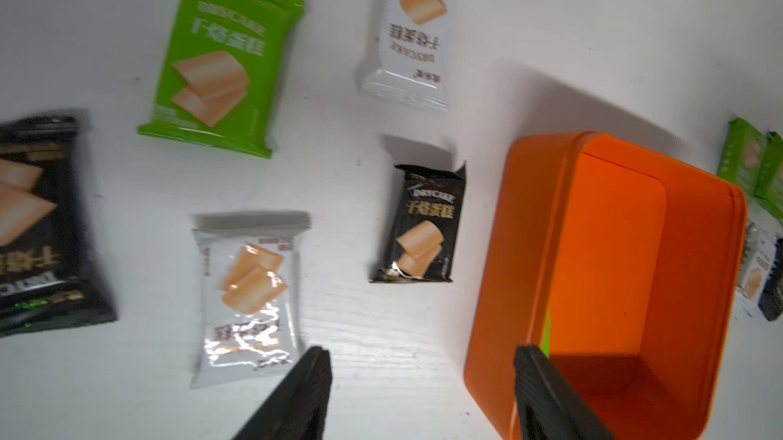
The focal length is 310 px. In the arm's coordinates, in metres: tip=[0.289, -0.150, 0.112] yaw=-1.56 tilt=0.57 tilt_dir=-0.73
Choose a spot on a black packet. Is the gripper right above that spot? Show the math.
Black packet: pixel (418, 255)
Going straight down, the gripper lands at: (358, 261)
Gap right in the picture ≈ 0.032 m
Gap up in the picture ≈ 0.005 m
Picture right, in the arm's axes = (cos(yaw), sin(yaw)) = (cos(-1.56), sin(-1.56)) = (0.011, -1.000)
Picture up, in the arm's axes = (-sin(yaw), cos(yaw)) = (1.000, 0.011)
Move = gap right × picture right + gap up × picture up = 0.032 × (0.011, -1.000) + 0.005 × (1.000, 0.011) = (0.005, -0.032) m
Goal = tip + move = (0.289, -0.150) + (0.005, -0.032) = (0.294, -0.182) m
Length of the move = √(0.005² + (-0.032)²) = 0.032 m
Lined up (within 0.02 m)? 0.032 ≥ 0.02, so no
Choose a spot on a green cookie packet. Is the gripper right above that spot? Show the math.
Green cookie packet: pixel (239, 16)
Going straight down, the gripper lands at: (358, 261)
Gap right in the picture ≈ -0.057 m
Gap up in the picture ≈ 0.120 m
Picture right, in the arm's axes = (cos(yaw), sin(yaw)) = (cos(-1.56), sin(-1.56)) = (0.011, -1.000)
Picture up, in the arm's axes = (-sin(yaw), cos(yaw)) = (1.000, 0.011)
Move = gap right × picture right + gap up × picture up = -0.057 × (0.011, -1.000) + 0.120 × (1.000, 0.011) = (0.119, 0.058) m
Goal = tip + move = (0.289, -0.150) + (0.119, 0.058) = (0.408, -0.092) m
Length of the move = √(0.119² + 0.058²) = 0.132 m
Lined up (within 0.02 m)? 0.132 ≥ 0.02, so no
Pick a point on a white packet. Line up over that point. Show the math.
White packet: pixel (409, 79)
Going straight down, the gripper lands at: (358, 261)
Gap right in the picture ≈ 0.027 m
Gap up in the picture ≈ 0.101 m
Picture right, in the arm's axes = (cos(yaw), sin(yaw)) = (cos(-1.56), sin(-1.56)) = (0.011, -1.000)
Picture up, in the arm's axes = (-sin(yaw), cos(yaw)) = (1.000, 0.011)
Move = gap right × picture right + gap up × picture up = 0.027 × (0.011, -1.000) + 0.101 × (1.000, 0.011) = (0.101, -0.026) m
Goal = tip + move = (0.289, -0.150) + (0.101, -0.026) = (0.390, -0.176) m
Length of the move = √(0.101² + (-0.026)²) = 0.104 m
Already lined up (within 0.02 m)? 0.104 ≥ 0.02, so no
